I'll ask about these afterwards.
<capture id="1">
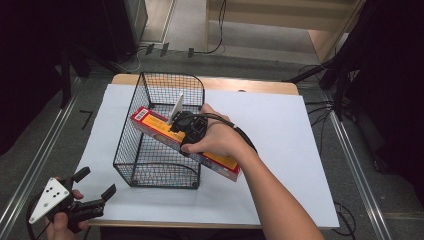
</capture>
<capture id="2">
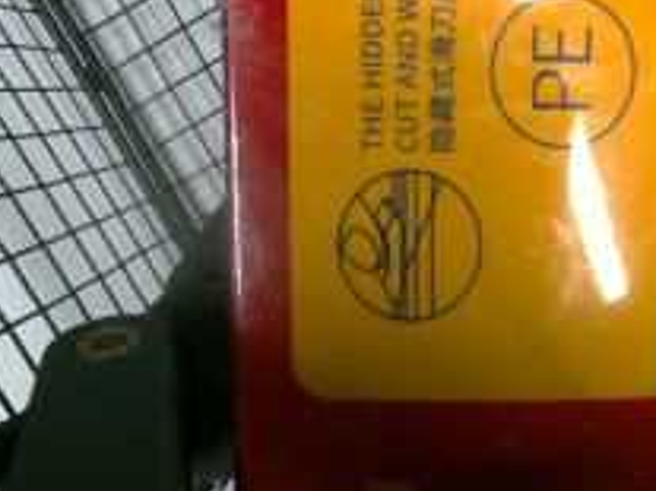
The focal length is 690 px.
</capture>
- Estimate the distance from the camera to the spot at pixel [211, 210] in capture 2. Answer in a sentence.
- The range from the camera to the spot at pixel [211, 210] in capture 2 is 21.8 cm.
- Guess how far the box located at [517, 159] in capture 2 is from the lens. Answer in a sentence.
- The camera sees the box located at [517, 159] in capture 2 at a depth of 6.2 cm.
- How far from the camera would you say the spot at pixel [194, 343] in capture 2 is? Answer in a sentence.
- The picture puts the spot at pixel [194, 343] in capture 2 at a depth of 8.3 cm.
